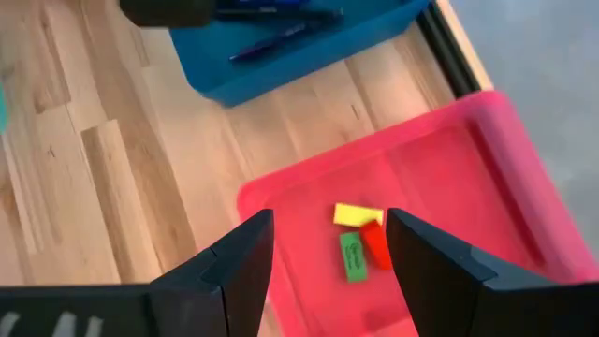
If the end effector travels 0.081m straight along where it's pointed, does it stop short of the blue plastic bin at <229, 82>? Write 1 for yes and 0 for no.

1

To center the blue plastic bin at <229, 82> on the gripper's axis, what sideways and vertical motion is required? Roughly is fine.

Left by 8cm; up by 3cm.

